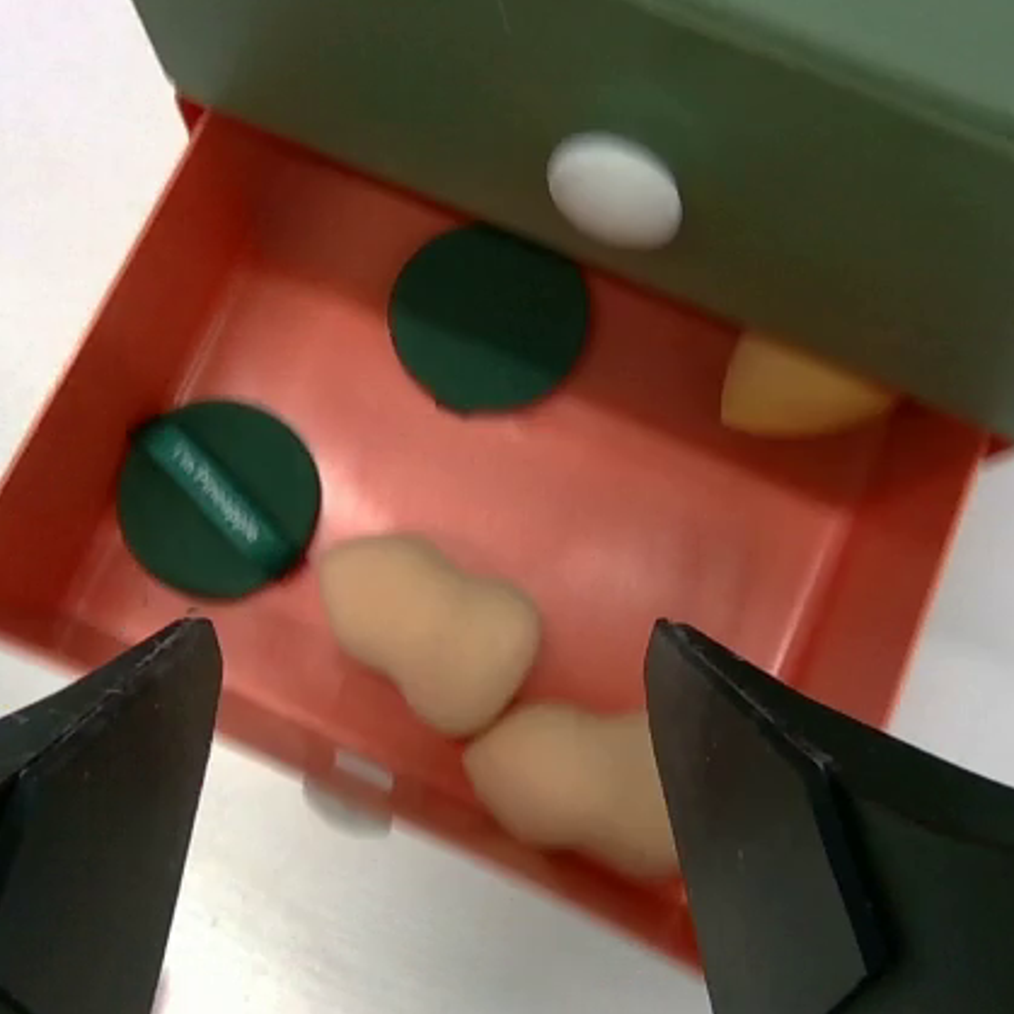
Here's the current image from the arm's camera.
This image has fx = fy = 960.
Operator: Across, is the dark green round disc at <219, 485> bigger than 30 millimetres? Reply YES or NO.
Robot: YES.
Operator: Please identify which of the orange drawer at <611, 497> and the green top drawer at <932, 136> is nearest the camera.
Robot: The green top drawer.
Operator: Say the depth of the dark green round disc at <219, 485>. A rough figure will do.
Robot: 24 centimetres.
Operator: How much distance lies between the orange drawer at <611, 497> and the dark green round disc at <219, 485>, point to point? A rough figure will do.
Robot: 10 centimetres.
